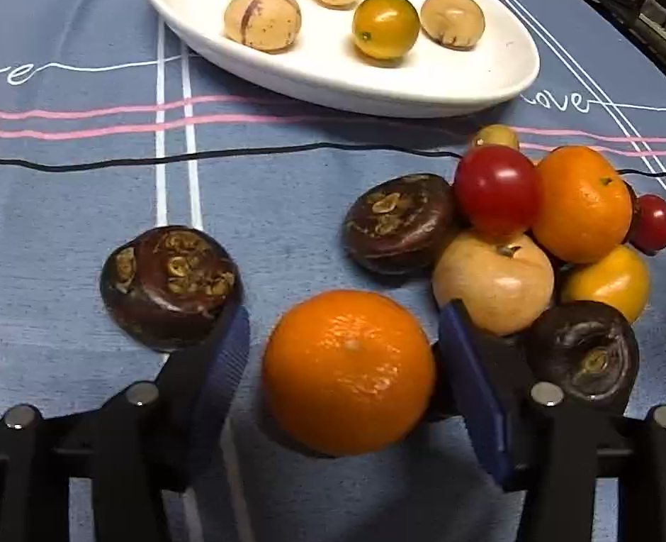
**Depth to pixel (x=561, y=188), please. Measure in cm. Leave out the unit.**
13.8

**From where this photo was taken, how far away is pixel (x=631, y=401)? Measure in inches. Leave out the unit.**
5.8

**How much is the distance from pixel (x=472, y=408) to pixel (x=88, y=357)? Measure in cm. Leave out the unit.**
10.9

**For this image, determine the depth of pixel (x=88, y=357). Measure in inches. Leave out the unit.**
4.7

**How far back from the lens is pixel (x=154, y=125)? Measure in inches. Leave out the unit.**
6.8

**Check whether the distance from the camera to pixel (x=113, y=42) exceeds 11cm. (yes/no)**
Yes.

